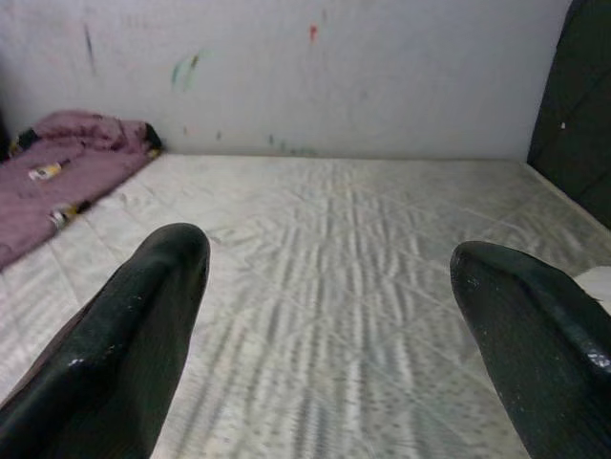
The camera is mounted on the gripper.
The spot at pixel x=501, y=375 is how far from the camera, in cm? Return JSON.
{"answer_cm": 8.3}
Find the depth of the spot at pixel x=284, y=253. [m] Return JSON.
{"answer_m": 0.812}
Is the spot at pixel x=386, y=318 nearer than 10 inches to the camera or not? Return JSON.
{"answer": false}
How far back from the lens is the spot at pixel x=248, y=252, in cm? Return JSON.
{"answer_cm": 81.7}
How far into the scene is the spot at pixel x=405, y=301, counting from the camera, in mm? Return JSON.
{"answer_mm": 680}
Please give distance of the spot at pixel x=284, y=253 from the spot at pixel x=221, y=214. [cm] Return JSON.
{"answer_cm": 24.2}
